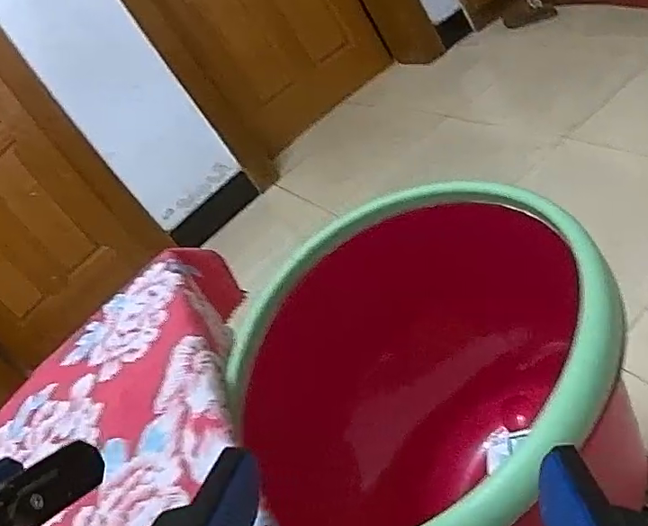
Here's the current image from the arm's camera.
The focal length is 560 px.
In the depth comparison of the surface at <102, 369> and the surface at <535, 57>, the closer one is the surface at <102, 369>.
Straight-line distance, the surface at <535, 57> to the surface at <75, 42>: 156 cm.
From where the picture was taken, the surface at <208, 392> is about 32 cm away.
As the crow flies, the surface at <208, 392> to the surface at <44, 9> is 173 cm.
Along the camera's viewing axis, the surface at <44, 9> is 151 cm out.
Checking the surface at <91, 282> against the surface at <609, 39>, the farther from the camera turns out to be the surface at <91, 282>.
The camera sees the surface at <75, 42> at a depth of 159 cm.
